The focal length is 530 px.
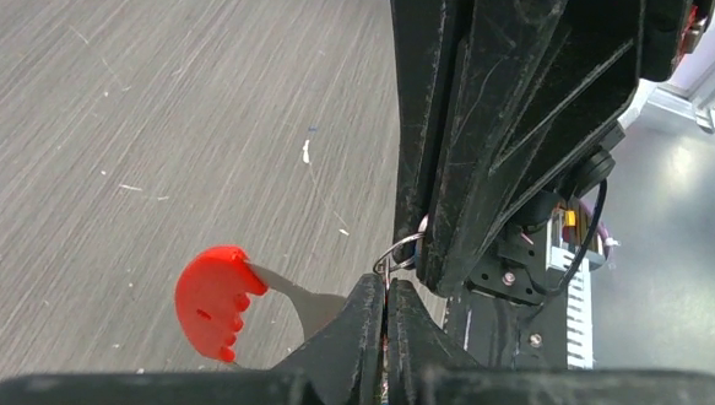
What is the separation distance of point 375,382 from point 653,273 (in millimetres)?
490

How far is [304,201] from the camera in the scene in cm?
45.2

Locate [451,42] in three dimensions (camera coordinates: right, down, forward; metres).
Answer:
(0.020, -0.034, 0.114)

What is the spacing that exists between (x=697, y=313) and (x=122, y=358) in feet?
1.592

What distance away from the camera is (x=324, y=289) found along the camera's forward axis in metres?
0.408

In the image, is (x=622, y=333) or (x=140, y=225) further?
(x=622, y=333)

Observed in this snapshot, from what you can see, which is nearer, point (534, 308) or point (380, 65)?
point (534, 308)

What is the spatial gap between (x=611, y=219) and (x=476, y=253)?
0.440 m

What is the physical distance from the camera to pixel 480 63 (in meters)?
0.108

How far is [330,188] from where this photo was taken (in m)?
0.467

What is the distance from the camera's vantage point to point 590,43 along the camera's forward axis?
12.5 centimetres

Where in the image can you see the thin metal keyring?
(402, 249)

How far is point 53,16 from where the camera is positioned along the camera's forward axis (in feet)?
1.700

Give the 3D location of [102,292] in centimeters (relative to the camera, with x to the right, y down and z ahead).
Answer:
(-17.3, 6.2, 37.0)

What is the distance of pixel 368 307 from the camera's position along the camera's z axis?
11.5 centimetres

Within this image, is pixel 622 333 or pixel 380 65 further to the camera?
pixel 380 65

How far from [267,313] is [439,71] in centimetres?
30.2

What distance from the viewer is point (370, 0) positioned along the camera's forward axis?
2.152ft
